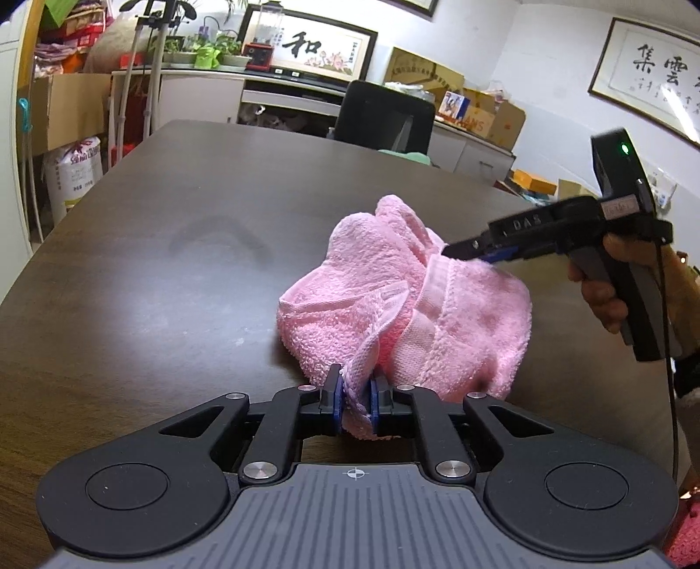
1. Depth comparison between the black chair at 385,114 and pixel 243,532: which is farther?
black chair at 385,114
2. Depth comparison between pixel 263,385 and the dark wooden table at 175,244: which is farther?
dark wooden table at 175,244
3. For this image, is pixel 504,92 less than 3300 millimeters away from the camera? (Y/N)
Y
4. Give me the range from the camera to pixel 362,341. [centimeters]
15
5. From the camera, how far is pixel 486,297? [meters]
0.19
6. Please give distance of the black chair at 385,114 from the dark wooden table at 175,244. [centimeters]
135
